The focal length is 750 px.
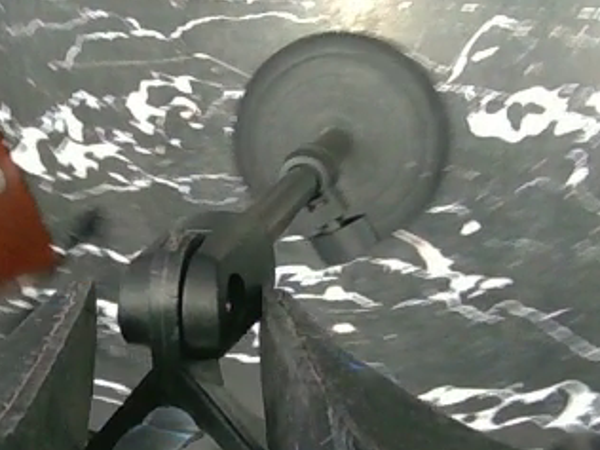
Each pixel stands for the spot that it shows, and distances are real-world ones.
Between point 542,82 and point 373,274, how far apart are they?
0.13 meters

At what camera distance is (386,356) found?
0.44 m

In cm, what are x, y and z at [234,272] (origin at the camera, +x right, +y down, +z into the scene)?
(-1.2, 0.9, 13.8)

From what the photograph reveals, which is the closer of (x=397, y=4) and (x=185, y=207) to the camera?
(x=397, y=4)

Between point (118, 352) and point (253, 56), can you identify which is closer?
point (253, 56)

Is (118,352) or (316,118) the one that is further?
(118,352)

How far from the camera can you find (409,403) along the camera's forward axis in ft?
0.30

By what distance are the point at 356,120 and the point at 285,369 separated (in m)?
0.32

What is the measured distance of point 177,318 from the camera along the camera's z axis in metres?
0.12

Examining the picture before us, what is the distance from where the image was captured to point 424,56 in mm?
400

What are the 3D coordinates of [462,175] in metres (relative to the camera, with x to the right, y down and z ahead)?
(0.084, -0.026, 0.411)

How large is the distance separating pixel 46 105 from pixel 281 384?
37.4cm

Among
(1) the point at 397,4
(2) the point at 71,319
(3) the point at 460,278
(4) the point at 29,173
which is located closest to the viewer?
(2) the point at 71,319

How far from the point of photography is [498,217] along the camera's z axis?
16.24 inches

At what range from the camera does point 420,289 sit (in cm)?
42.8

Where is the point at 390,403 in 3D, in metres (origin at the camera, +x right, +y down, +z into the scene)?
(0.010, 0.021, 0.090)

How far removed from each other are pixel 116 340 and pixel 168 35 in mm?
194

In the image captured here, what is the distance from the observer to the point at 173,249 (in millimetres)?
128

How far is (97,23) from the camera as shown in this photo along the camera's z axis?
423mm

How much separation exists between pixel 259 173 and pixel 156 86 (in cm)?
7.9

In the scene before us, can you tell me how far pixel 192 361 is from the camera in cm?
12.7

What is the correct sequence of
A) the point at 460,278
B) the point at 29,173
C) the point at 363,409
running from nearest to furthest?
the point at 363,409 → the point at 460,278 → the point at 29,173

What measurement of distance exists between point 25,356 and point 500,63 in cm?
34.3
